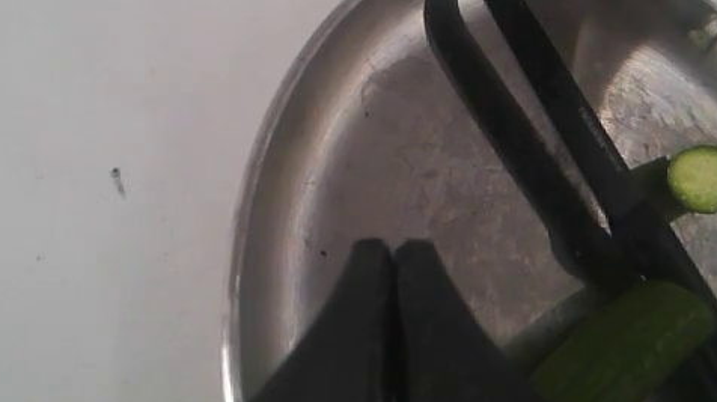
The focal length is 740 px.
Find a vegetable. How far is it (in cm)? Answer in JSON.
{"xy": [705, 175], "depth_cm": 25.3}
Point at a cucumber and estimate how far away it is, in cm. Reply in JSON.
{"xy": [631, 345], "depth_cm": 20.4}
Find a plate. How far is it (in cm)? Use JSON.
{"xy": [371, 149], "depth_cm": 21.7}
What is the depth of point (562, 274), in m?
0.232
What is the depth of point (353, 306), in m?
0.093
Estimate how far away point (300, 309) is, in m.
0.192
